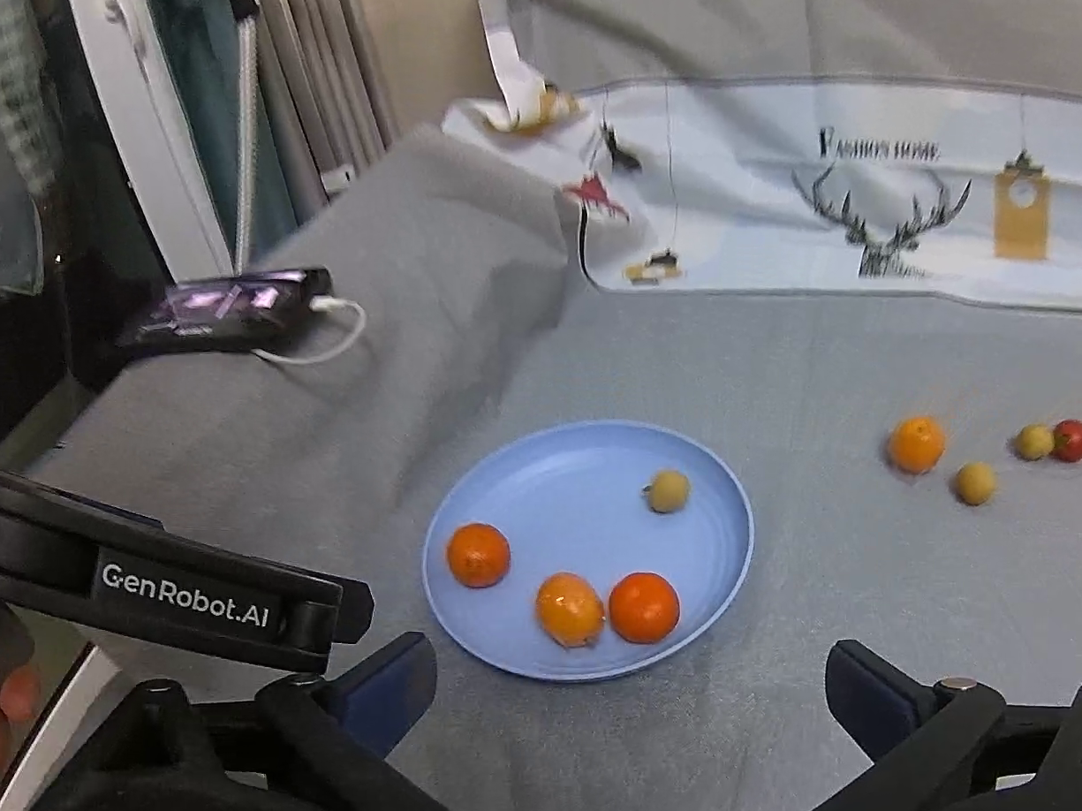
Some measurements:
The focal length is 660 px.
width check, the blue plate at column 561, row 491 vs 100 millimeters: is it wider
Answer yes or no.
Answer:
Yes
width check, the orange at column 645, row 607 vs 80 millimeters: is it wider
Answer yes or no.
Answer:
No
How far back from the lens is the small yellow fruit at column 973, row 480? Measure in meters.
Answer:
About 0.388 meters
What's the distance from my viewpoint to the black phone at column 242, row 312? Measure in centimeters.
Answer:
About 35.7 centimeters
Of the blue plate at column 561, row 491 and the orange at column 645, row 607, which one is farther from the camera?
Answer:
The blue plate
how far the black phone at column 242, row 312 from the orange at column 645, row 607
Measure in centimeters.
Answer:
About 30.8 centimeters
